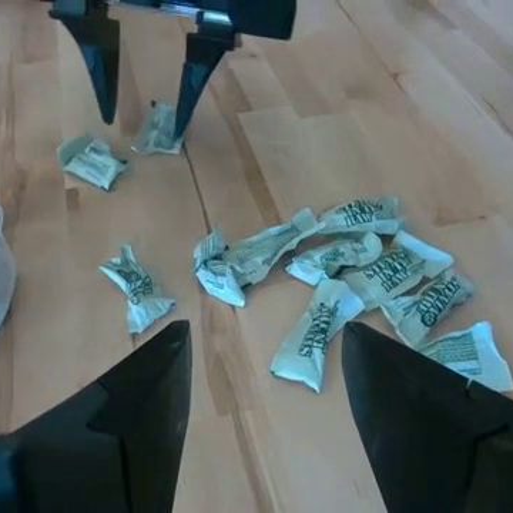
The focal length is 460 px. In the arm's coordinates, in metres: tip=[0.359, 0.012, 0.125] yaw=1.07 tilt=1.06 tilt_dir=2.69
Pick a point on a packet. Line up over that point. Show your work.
Packet: at (334, 307)
Going straight down, the gripper lands at: (272, 482)
Gap right in the picture ≈ 0.036 m
Gap up in the picture ≈ 0.079 m
Picture right, in the arm's axes = (cos(yaw), sin(yaw)) = (cos(1.07), sin(1.07)) = (0.480, 0.877)
Picture up, in the arm's axes = (-sin(yaw), cos(yaw)) = (-0.877, 0.480)
Move = gap right · picture right + gap up · picture up = 0.036 · (0.480, 0.877) + 0.079 · (-0.877, 0.480) = (-0.052, 0.069) m
Target = tip + move = (0.359, 0.012) + (-0.052, 0.069) = (0.307, 0.081) m
Length of the move = √((-0.052)² + 0.069²) = 0.086 m
Lined up before the move (within 0.02 m)? 0.086 ≥ 0.02, so no
